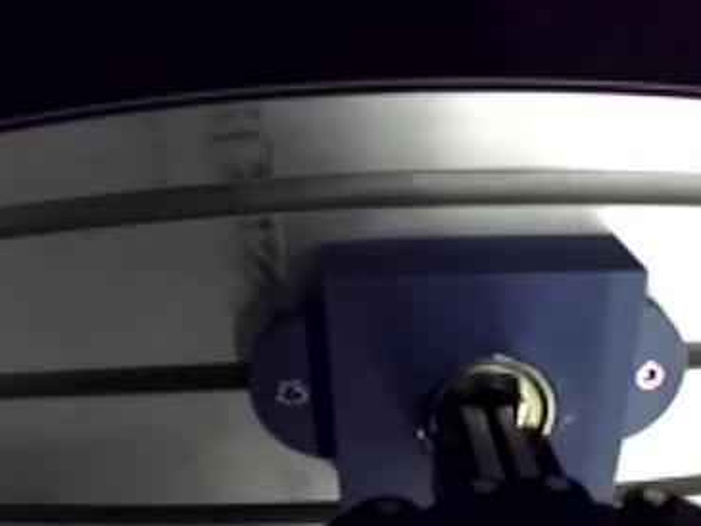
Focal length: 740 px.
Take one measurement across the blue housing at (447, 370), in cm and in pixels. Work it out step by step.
True size ~ 11.8 cm
Endpoints: (249, 380), (685, 358)
Size in pixels = sqrt((685 - 249)**2 + (380 - 358)**2) = 437 px
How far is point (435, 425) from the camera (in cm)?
17.2
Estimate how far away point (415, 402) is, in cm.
17.4
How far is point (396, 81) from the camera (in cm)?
16.4
